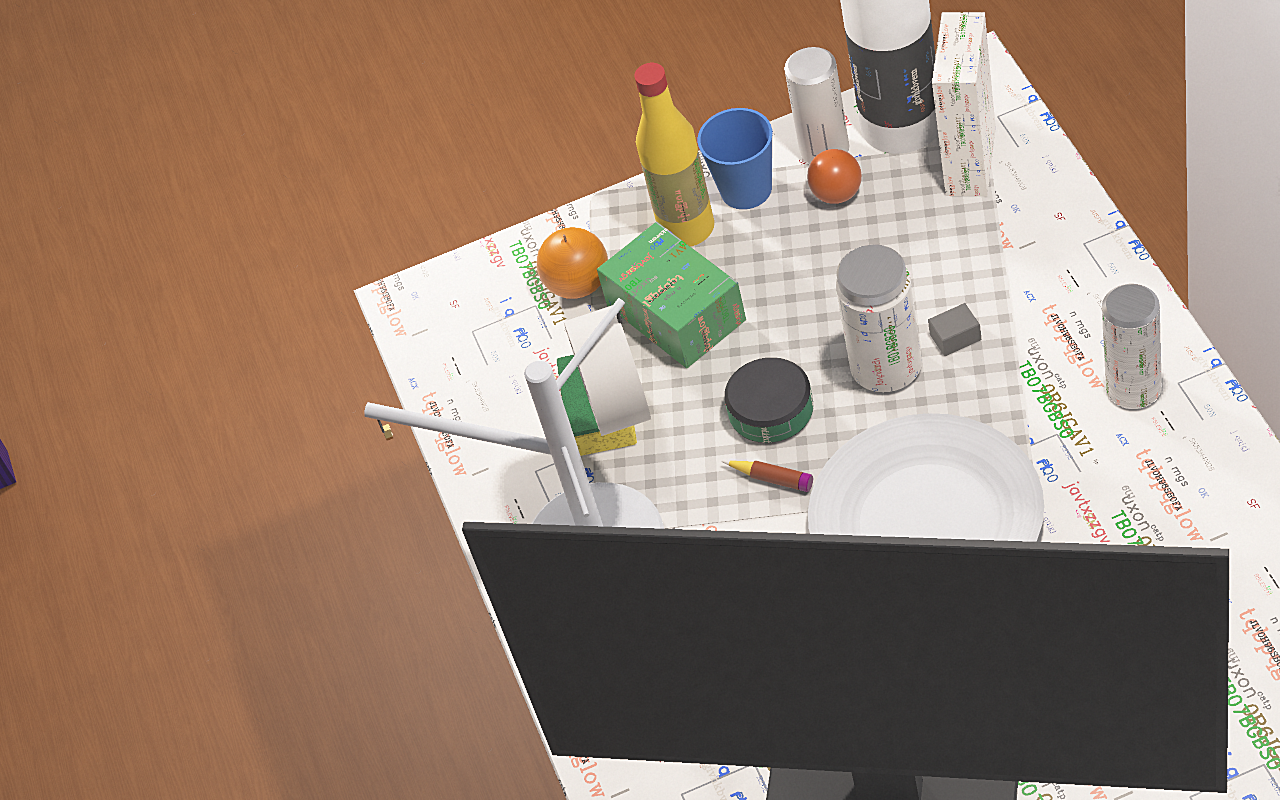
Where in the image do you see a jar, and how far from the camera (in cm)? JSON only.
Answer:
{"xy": [878, 318], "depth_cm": 250.2}

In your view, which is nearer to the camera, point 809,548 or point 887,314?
point 809,548

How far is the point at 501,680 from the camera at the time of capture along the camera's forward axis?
10.725 ft

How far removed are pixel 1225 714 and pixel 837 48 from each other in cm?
189.2

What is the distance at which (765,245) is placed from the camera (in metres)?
2.741

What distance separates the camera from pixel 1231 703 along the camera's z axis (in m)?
2.334

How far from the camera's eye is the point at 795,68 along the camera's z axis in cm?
269.9

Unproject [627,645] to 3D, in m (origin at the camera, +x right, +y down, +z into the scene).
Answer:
(-0.010, 0.200, 2.148)

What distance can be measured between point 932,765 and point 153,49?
225.0 centimetres

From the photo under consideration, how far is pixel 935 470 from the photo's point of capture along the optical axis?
2.530 meters

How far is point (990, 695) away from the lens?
212.2 cm

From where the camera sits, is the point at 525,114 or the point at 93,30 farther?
the point at 93,30

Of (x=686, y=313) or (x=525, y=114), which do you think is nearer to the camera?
(x=686, y=313)

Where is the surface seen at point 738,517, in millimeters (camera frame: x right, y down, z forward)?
(95, 113, 2542)

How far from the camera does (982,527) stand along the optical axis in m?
2.483

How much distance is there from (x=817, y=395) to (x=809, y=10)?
54.37 inches

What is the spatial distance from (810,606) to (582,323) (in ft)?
1.483

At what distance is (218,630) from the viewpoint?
338.8 cm
